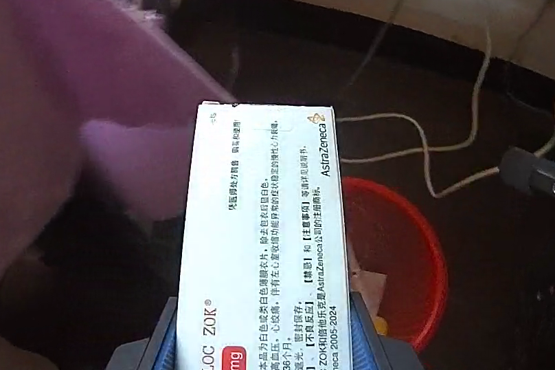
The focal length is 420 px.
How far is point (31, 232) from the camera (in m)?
0.184
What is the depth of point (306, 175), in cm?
13.3
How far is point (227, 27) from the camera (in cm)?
108.3
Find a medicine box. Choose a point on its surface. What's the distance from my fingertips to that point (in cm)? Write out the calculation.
Where the fingertips would meet: pixel (265, 310), depth ~ 13.1 cm
Medicine box: pixel (265, 269), depth ~ 11.6 cm
Forward = object depth - fingertip depth = 11.6 - 13.1 = -1.5 cm
Right of the fingertips ~ 0.0 cm
Down from the fingertips ~ -1.6 cm
Distance = sqrt(forward**2 + right**2 + down**2) = sqrt((-1.5)**2 + 0.0**2 + (-1.6)**2) = 2.2 cm
